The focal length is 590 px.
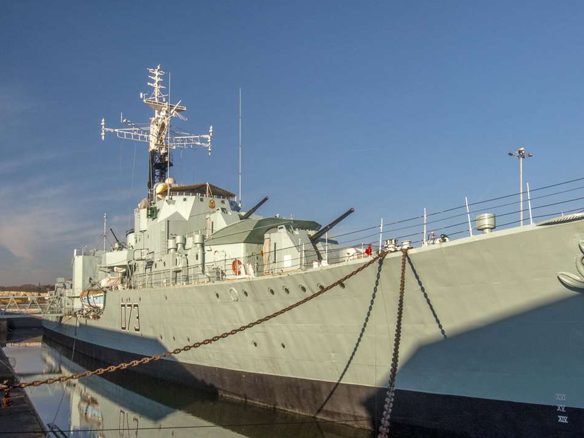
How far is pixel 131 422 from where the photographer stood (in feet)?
49.3

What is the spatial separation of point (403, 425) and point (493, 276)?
3.64m

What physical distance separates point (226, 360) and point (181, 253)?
14.5ft

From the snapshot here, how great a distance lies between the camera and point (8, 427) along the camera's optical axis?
389 inches

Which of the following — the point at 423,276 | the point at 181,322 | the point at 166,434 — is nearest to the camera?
the point at 423,276

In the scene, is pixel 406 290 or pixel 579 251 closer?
pixel 579 251

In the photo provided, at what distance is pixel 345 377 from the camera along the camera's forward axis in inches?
459

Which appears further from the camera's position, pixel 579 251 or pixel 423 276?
pixel 423 276

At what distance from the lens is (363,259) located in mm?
10845

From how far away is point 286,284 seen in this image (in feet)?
39.7

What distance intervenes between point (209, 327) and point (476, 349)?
7825mm

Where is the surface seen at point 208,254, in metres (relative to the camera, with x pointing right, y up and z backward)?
(-2.36, -1.02, -17.28)

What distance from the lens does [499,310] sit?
903 centimetres

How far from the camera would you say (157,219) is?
2127 centimetres

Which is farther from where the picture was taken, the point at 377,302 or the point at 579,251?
the point at 377,302

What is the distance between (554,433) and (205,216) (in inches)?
532

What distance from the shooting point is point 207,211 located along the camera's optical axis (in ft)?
66.5

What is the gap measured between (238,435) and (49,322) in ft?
95.5

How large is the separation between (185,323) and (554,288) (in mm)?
10611

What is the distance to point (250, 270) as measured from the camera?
14974 millimetres

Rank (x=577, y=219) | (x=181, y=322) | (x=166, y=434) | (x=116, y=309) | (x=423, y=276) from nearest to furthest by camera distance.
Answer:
(x=577, y=219)
(x=423, y=276)
(x=166, y=434)
(x=181, y=322)
(x=116, y=309)

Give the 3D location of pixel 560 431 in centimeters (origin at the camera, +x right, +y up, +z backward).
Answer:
(412, -325, -879)

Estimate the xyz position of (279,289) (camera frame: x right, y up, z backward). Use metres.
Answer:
(-0.24, -1.47, -12.38)
